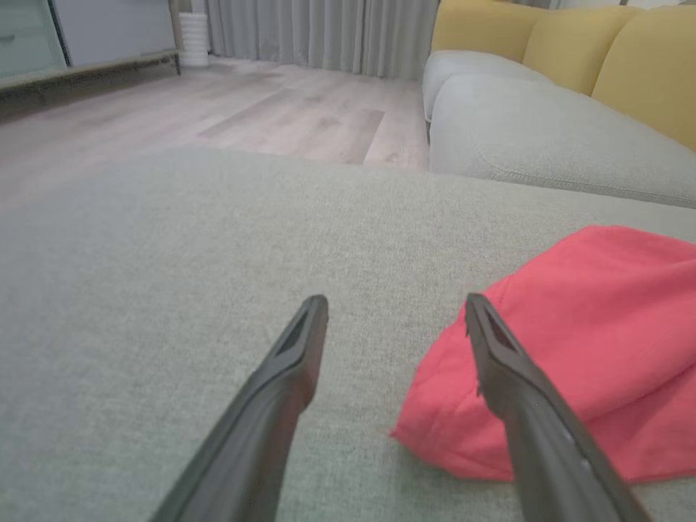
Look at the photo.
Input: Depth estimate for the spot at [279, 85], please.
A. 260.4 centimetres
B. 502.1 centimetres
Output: A
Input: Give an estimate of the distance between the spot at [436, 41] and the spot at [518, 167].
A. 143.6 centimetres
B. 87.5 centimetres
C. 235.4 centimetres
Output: C
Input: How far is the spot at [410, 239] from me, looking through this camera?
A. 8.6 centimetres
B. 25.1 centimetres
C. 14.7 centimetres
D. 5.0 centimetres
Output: B
